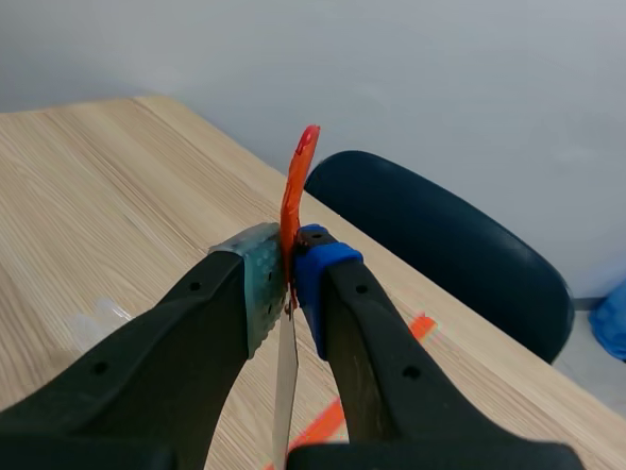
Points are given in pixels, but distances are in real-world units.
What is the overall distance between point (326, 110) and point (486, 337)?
580 millimetres

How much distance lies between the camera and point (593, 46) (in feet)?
2.897

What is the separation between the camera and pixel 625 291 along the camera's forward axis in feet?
5.124

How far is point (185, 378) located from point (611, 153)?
4.509ft

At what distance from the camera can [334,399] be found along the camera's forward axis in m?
0.399

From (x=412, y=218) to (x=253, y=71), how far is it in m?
0.442

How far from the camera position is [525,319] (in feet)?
1.727

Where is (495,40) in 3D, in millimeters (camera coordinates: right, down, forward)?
(381, -405, 840)

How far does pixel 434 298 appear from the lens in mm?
538

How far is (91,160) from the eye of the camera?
60.0 centimetres

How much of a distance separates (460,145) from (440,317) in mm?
629

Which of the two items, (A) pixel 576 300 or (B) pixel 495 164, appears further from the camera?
(A) pixel 576 300

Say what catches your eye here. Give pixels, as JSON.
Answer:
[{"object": "orange-red handle", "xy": [294, 202]}]

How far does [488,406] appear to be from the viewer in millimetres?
428

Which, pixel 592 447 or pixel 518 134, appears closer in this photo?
pixel 592 447

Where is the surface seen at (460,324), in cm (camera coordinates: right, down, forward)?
(18.4, 11.2, 51.3)

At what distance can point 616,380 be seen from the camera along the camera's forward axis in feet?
4.954

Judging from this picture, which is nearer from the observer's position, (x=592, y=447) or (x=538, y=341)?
(x=592, y=447)
